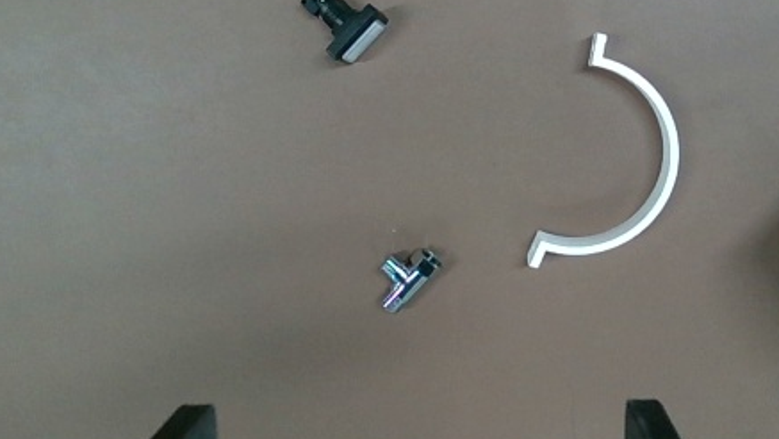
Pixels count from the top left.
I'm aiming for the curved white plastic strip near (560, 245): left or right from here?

right

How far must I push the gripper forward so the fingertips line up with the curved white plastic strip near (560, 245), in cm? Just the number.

39.4

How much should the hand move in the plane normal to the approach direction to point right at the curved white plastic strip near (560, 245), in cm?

right by 8.4 / down by 4.5

